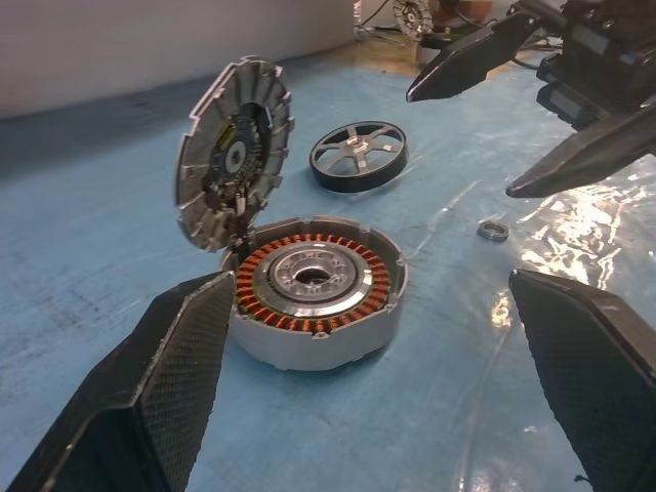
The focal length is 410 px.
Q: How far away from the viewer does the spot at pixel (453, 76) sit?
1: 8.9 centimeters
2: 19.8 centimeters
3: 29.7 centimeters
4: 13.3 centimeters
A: 2
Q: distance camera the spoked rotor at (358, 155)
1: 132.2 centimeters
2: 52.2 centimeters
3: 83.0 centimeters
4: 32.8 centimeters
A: 4
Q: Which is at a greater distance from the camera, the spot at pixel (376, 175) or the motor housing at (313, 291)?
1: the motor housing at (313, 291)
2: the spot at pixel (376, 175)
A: 2
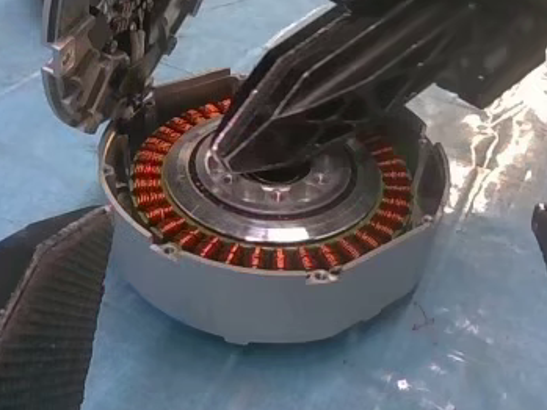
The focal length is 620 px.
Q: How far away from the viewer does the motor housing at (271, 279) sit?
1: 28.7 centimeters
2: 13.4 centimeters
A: 2
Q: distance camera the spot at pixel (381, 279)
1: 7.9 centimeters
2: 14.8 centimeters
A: 2
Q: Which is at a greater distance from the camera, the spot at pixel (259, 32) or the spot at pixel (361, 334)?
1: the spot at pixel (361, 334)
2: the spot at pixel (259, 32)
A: 2
